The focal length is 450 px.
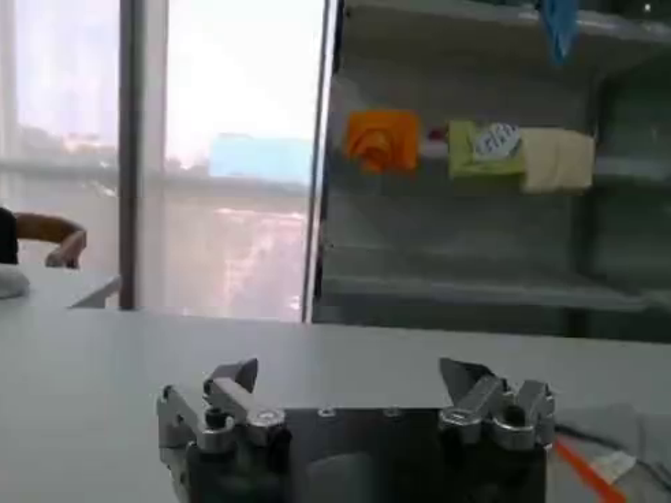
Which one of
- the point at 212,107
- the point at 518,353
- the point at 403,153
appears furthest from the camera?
the point at 212,107

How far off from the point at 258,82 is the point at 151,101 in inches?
15.94

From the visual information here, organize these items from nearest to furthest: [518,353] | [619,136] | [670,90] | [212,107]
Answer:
1. [518,353]
2. [670,90]
3. [619,136]
4. [212,107]

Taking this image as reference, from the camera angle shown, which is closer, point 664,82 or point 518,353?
point 518,353

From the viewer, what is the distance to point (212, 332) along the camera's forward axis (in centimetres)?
55.2

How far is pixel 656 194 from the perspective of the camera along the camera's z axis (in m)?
1.276

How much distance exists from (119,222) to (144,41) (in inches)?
26.08

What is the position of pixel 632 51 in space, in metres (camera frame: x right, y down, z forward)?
(0.837, -0.566, 1.295)

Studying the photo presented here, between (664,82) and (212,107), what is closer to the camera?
(664,82)

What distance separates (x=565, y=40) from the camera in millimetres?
1142

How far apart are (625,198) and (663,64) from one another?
382mm

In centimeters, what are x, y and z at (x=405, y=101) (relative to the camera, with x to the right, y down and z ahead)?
(23.0, -49.6, 150.8)

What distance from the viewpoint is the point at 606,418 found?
420 mm

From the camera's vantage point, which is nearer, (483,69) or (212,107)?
(483,69)

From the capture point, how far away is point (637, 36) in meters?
1.221

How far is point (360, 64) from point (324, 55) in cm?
13.4

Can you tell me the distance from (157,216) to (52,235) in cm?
35.7

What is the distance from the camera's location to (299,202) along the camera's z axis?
170.2cm

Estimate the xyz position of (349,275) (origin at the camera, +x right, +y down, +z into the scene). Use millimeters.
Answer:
(34, 63, 1188)

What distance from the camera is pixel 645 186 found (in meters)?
1.308

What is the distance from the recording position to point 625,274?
136.4 cm

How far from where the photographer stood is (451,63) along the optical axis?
149.5 centimetres

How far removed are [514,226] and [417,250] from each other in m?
0.348
